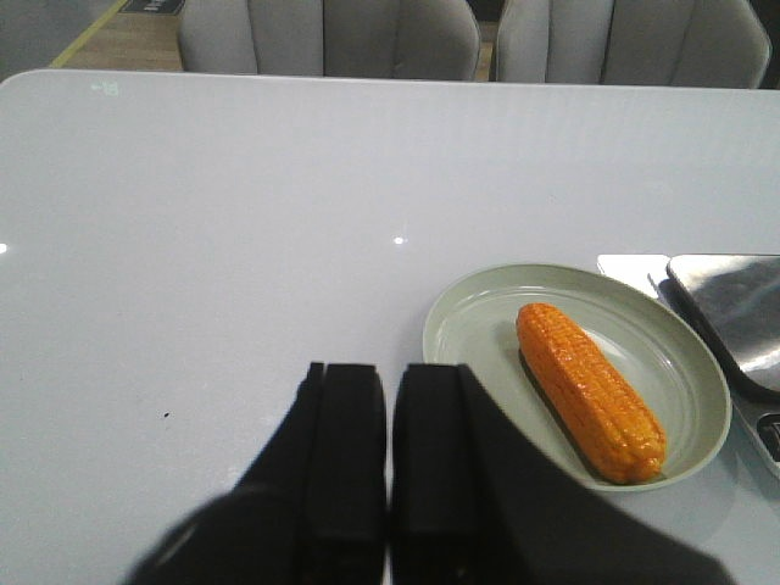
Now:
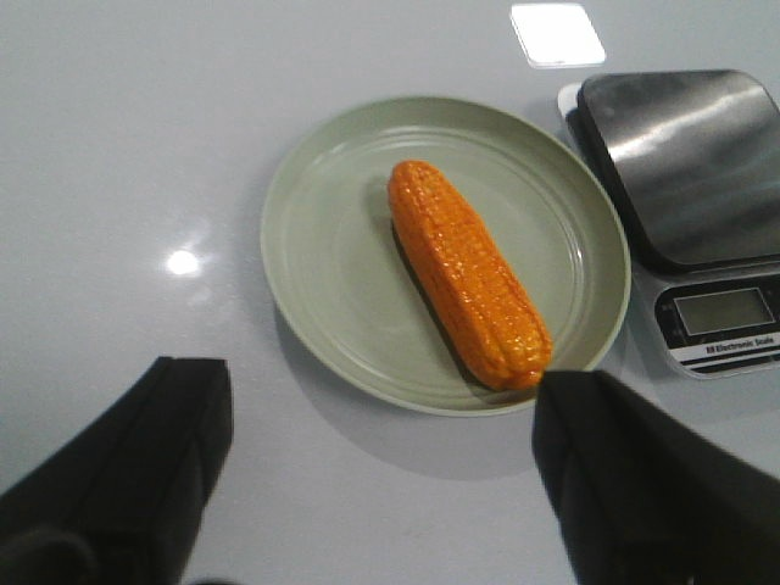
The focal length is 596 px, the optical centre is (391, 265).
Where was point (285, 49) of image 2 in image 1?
[431, 237]
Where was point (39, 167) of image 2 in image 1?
[258, 304]
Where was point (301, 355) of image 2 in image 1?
hidden
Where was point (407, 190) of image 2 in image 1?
[533, 321]
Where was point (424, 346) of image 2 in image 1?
[552, 446]
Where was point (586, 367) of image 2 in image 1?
[699, 464]
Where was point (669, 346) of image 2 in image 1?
[774, 459]
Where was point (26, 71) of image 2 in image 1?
[252, 245]
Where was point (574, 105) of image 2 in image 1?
[665, 276]
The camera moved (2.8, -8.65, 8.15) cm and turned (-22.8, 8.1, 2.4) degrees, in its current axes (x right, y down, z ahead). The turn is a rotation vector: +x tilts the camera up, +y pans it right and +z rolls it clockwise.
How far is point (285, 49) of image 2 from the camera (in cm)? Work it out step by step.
Same point in image 1: (431, 237)
Lens distortion: small
Without the rotation = (431, 237) rotated by (22.8, -8.1, -2.4) degrees = (338, -20)
Parallax in y = -20 - 49 = -69 px
Pixels from centre = -20 - 265 = -285 px
Depth = (focal length * move down - pixels from centre * move ahead) / parallax = (596 * (-8.65) - (-285) * 8.15) / (-69) = (-5155.4 - (-2322.75)) / (-69) = -2832.65 / (-69) = 41.1 cm
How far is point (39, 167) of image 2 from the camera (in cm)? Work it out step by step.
Same point in image 1: (258, 304)
Lens distortion: small
Without the rotation = (258, 304) rotated by (22.8, -8.1, -2.4) degrees = (151, 63)
Parallax in x = 151 - 39 = 112 px
Pixels from centre = 151 - 391 = -240 px
Depth = (focal length * move right - pixels from centre * move ahead) / parallax = (596 * 2.8 - (-240) * 8.15) / 112 = (1668.8 - (-1956)) / 112 = 3624.8 / 112 = 32.4 cm
